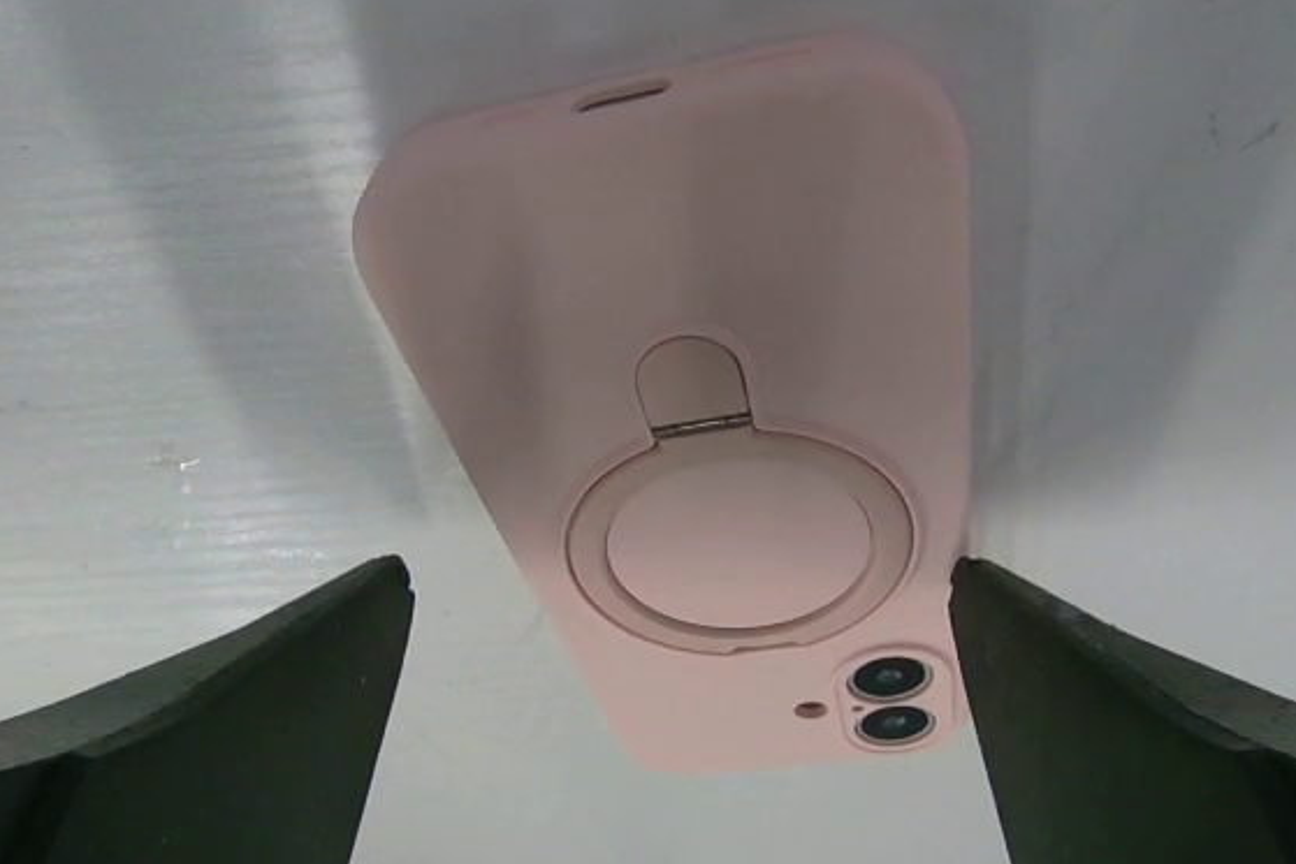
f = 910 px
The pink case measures 0.075 meters across.
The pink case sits 0.119 meters from the camera.
